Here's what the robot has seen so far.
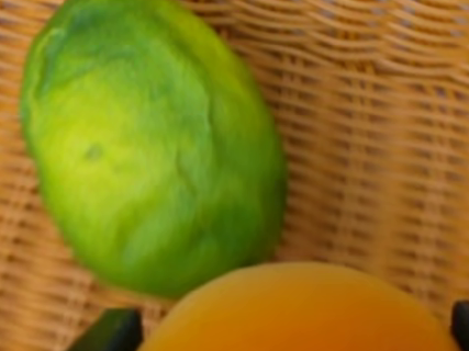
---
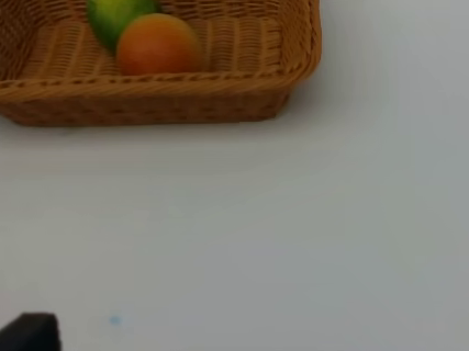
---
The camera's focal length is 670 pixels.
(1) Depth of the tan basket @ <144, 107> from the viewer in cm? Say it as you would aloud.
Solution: fifty-three centimetres
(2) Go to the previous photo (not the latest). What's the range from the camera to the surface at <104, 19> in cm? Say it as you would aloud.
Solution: eighteen centimetres
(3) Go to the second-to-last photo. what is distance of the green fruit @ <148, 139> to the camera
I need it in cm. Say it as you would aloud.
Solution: seventeen centimetres
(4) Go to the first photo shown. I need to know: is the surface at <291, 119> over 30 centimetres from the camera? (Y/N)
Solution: N
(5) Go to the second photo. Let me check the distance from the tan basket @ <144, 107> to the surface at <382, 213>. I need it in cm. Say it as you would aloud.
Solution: twenty centimetres
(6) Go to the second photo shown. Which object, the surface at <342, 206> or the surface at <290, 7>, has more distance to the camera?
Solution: the surface at <290, 7>
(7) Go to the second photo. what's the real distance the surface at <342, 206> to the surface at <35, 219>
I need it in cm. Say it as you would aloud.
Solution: twenty-two centimetres
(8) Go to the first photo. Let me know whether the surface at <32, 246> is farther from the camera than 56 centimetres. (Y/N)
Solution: N
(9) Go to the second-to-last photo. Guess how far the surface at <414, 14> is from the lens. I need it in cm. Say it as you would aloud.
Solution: twenty-two centimetres
